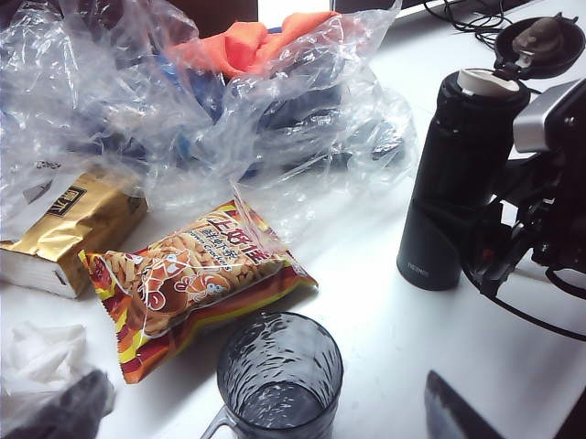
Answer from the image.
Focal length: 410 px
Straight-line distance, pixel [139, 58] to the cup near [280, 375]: thirty-two centimetres.
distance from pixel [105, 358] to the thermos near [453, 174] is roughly thirty-two centimetres
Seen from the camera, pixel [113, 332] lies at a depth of thirty-seven centimetres.
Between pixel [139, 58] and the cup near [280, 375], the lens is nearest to the cup near [280, 375].
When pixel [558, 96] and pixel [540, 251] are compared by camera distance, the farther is pixel [540, 251].
